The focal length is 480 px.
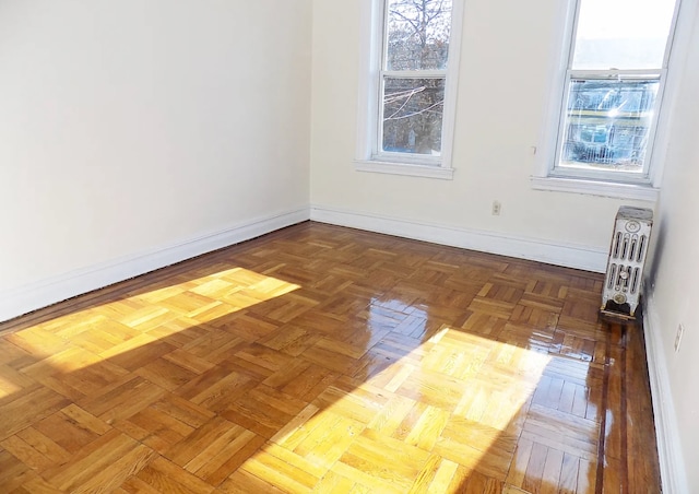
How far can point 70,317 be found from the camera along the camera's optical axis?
2.45 m

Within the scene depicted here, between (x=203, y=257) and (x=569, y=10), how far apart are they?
9.74 feet

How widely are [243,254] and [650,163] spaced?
283 cm

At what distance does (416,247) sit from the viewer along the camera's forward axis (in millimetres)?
3818

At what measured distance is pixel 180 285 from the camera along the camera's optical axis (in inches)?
115

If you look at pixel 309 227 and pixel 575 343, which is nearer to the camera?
pixel 575 343

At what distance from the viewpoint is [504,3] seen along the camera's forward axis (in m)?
3.32

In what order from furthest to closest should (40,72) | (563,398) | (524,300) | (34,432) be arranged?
(524,300) > (40,72) > (563,398) > (34,432)

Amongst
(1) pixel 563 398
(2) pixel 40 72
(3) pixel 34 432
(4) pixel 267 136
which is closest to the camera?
(3) pixel 34 432

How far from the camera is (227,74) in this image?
11.2 feet

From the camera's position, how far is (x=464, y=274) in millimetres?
3256

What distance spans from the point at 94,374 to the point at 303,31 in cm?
317

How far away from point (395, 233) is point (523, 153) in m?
1.21

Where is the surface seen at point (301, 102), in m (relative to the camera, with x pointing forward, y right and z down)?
(4.19, -0.41, -1.25)

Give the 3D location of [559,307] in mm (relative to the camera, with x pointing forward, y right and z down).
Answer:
(2785, 1211, 349)

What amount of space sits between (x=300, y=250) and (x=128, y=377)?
1839 millimetres

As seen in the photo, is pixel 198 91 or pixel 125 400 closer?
pixel 125 400

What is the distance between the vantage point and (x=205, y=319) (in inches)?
98.0

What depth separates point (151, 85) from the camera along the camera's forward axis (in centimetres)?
290

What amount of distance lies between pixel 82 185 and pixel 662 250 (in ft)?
10.4

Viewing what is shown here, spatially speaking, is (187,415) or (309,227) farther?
(309,227)

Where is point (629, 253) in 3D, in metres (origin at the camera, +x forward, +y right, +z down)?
(2.59, 1.50, 0.03)

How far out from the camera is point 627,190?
3.18 meters
